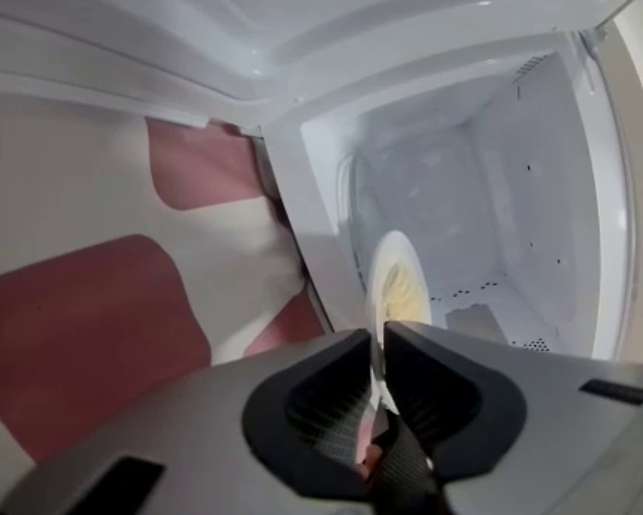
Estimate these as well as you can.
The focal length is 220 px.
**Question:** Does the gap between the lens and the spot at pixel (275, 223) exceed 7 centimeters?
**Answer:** Yes

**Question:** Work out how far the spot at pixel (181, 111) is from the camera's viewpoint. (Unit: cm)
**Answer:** ~9.5 centimeters

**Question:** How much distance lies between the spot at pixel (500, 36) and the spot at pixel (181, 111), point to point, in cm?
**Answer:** ~16.8 centimeters

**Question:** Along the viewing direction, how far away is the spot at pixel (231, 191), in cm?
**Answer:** ~13.0 centimeters

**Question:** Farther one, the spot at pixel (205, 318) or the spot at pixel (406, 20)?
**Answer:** The spot at pixel (205, 318)

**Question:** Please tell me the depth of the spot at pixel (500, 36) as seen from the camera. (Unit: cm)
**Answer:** ~5.5 centimeters

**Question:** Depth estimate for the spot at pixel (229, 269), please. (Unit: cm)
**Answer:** ~12.4 centimeters

